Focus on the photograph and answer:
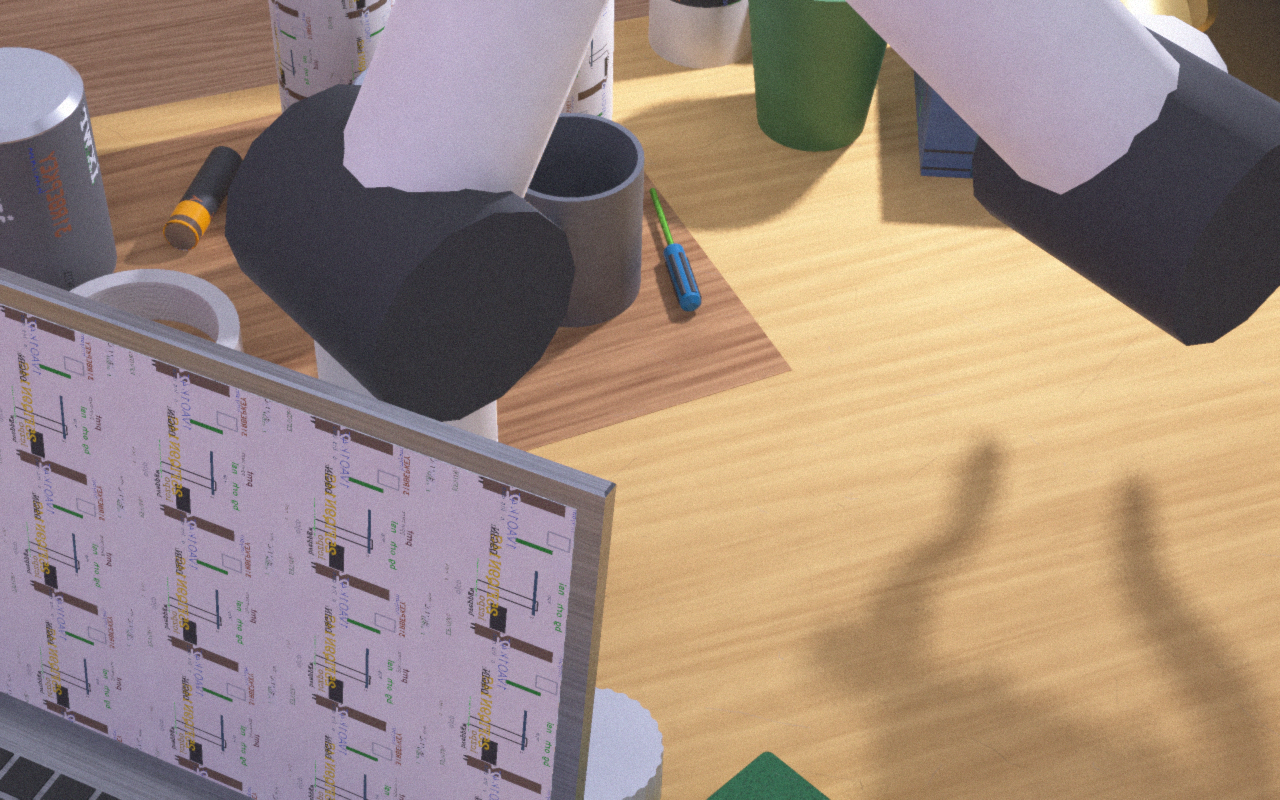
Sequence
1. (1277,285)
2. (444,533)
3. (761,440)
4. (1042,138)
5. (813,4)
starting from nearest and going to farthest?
(444,533) → (1042,138) → (1277,285) → (761,440) → (813,4)

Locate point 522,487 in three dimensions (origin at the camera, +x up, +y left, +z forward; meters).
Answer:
(-0.027, 0.036, 0.632)

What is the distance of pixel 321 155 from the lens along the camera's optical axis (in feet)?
2.346

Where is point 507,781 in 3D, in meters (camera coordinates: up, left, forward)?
(-0.131, 0.045, 0.703)

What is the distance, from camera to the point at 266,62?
244.3cm

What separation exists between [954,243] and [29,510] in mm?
506

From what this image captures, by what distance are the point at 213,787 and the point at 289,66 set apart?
1.321 feet

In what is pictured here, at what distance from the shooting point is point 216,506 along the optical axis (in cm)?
69.5

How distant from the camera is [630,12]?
2.538 meters

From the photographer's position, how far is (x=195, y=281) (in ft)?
3.207

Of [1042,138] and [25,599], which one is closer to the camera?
[1042,138]

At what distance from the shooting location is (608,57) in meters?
1.053

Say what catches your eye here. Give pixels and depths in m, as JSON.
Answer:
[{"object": "screwdriver", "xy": [677, 265], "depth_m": 1.015}]

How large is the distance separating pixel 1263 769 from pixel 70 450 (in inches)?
18.67

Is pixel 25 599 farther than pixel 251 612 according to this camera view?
Yes

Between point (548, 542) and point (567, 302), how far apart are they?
5.17 inches

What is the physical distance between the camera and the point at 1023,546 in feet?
2.948

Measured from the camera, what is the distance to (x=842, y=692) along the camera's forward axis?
32.99 inches
